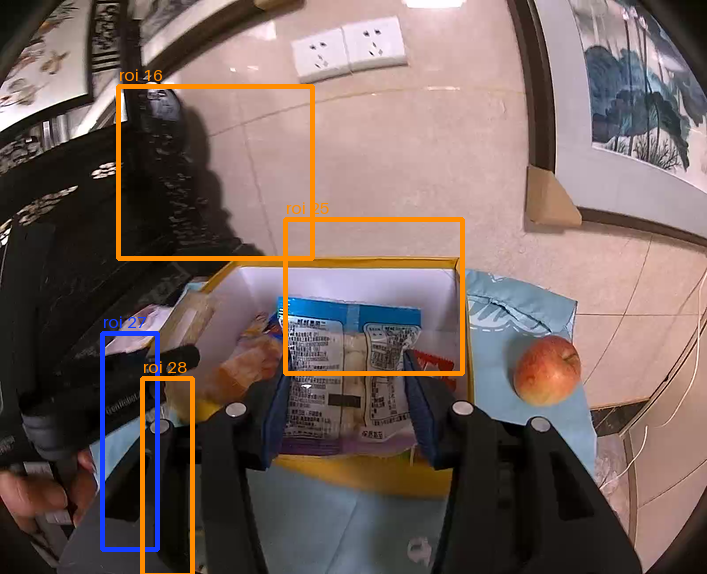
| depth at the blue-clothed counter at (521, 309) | 350 mm |
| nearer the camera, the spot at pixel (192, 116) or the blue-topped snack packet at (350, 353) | the blue-topped snack packet at (350, 353) |
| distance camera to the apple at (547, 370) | 207 mm |
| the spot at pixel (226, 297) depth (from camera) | 375 mm |
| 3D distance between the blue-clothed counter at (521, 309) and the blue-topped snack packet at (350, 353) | 346 mm |
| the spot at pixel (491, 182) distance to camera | 358 mm |
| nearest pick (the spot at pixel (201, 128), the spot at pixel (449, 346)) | the spot at pixel (449, 346) |
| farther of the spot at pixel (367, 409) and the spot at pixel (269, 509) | the spot at pixel (269, 509) |
